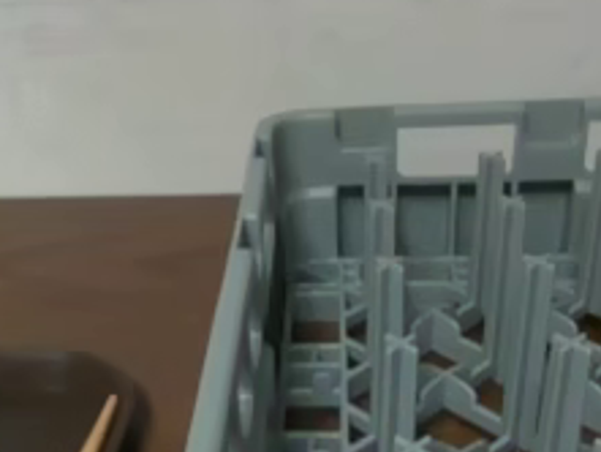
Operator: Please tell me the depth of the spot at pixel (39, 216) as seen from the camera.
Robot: I'd estimate 610 mm.
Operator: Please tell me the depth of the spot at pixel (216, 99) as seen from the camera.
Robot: I'd estimate 598 mm.
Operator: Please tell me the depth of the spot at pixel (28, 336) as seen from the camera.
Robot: I'd estimate 466 mm.
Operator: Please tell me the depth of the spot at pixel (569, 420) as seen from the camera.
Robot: I'd estimate 287 mm.
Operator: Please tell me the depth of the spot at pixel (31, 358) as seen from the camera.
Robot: I'd estimate 427 mm.
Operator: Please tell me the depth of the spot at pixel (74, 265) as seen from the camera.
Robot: I'd estimate 538 mm.
